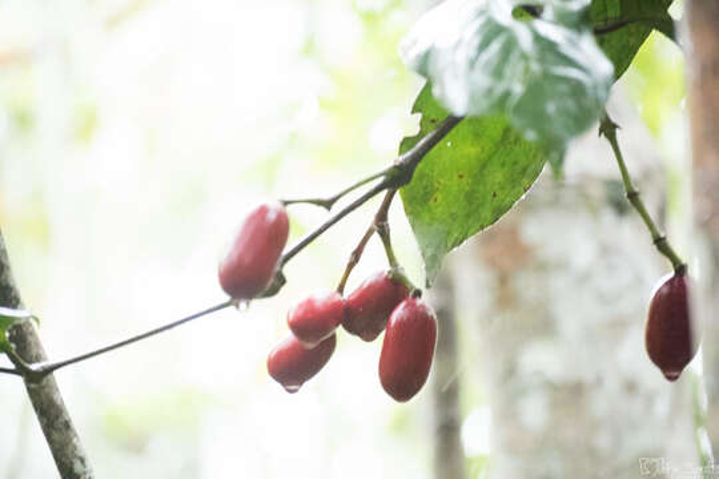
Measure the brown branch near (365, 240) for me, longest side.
0.02 metres
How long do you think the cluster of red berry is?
0.04 metres
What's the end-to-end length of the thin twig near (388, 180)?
0.08 metres
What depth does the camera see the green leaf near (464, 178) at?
0.24 metres
